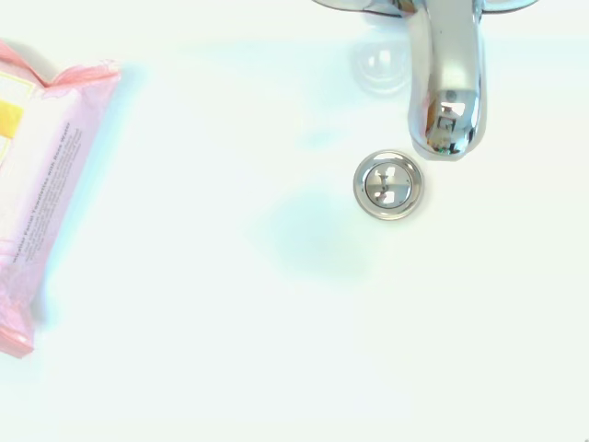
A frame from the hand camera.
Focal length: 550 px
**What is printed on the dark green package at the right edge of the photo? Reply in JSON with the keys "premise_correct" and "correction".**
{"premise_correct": false, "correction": "The package is pink and is at the left edge of the photo."}

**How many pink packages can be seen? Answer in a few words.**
Just one

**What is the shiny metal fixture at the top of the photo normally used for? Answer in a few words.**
Running water

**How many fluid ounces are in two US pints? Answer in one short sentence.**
Two US pints are 32 US fluid ounces.

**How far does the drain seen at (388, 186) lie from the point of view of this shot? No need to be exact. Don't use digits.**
four hundred ninety-nine millimetres

